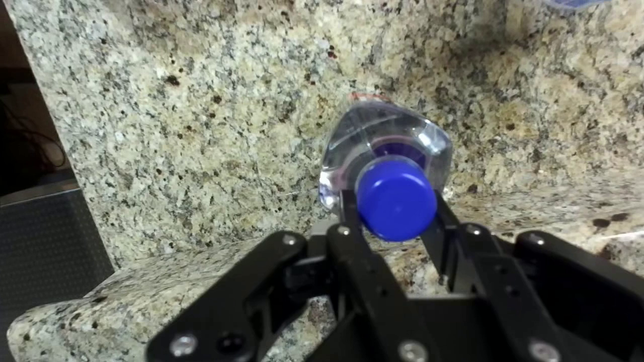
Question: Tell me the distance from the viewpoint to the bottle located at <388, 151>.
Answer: Around 0.165 m

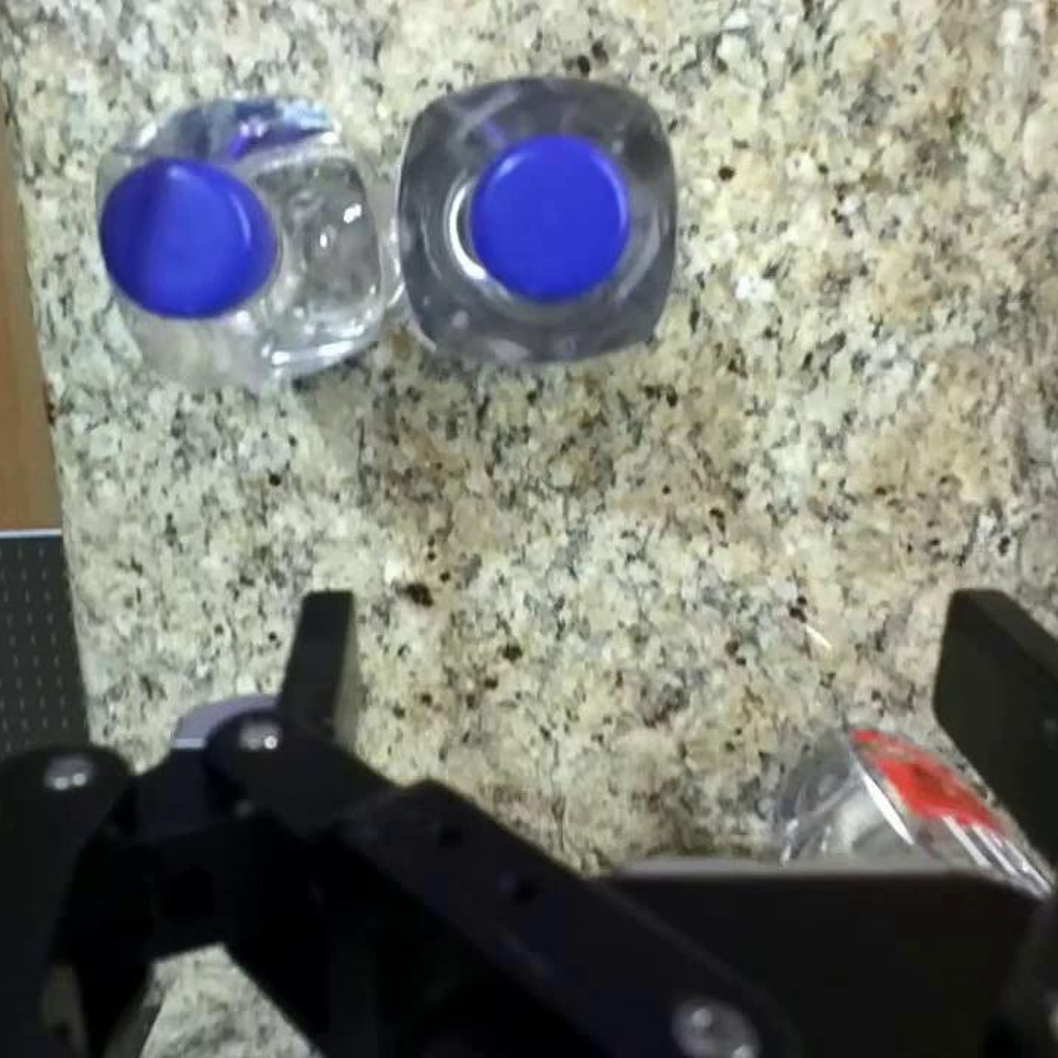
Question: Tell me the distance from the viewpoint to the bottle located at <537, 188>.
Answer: Around 0.193 m

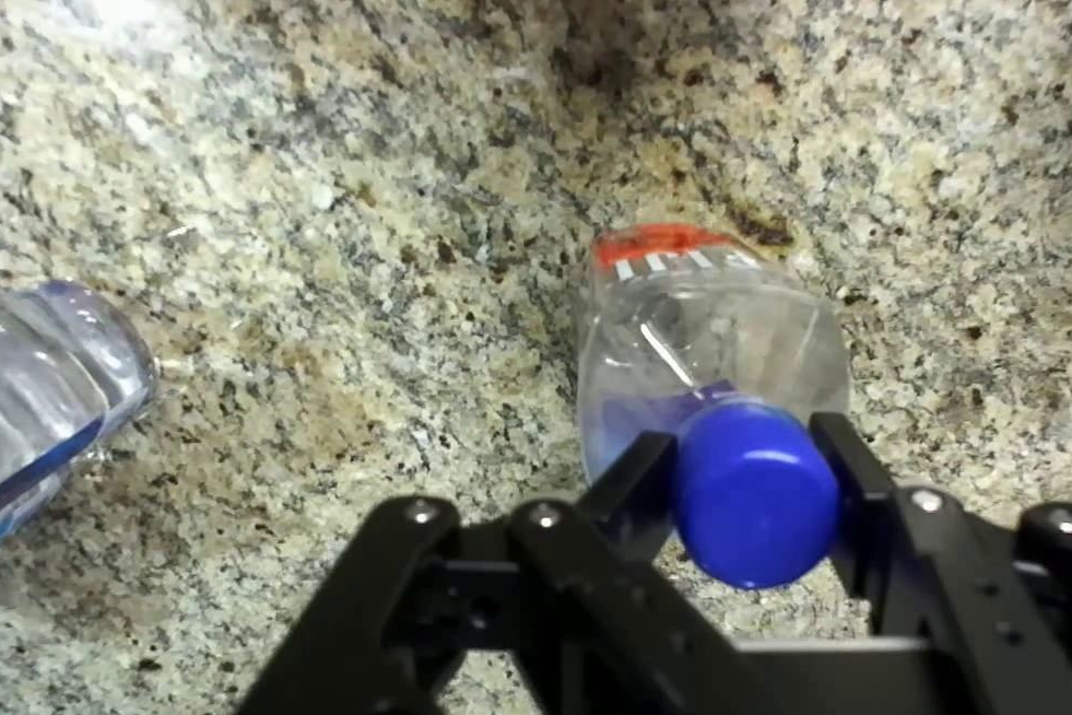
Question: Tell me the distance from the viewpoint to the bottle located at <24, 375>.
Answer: Around 0.280 m

